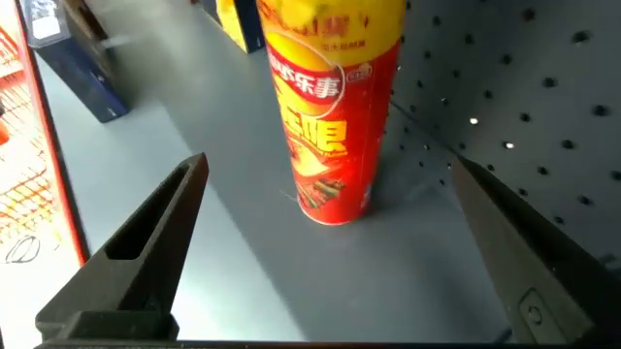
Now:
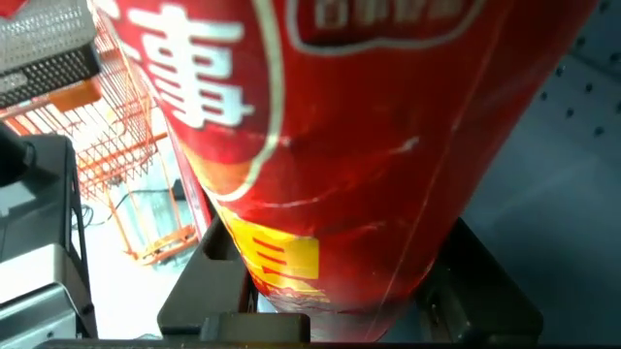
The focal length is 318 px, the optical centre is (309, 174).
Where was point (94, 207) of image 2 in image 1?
[39, 237]
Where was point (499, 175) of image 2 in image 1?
hidden
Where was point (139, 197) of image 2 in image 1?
hidden
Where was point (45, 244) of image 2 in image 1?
out of view
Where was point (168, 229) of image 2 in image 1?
hidden
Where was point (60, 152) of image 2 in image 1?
out of view
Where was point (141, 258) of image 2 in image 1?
hidden
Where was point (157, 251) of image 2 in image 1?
hidden
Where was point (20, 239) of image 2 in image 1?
out of view
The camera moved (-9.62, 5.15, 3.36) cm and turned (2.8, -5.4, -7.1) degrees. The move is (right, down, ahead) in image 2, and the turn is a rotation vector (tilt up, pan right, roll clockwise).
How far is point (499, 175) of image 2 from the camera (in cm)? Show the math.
In image 1: hidden, so can't triangulate
Depth by eye: about 26.3 cm
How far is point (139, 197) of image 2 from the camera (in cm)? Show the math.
In image 1: hidden, so can't triangulate
Depth by eye: about 139.9 cm
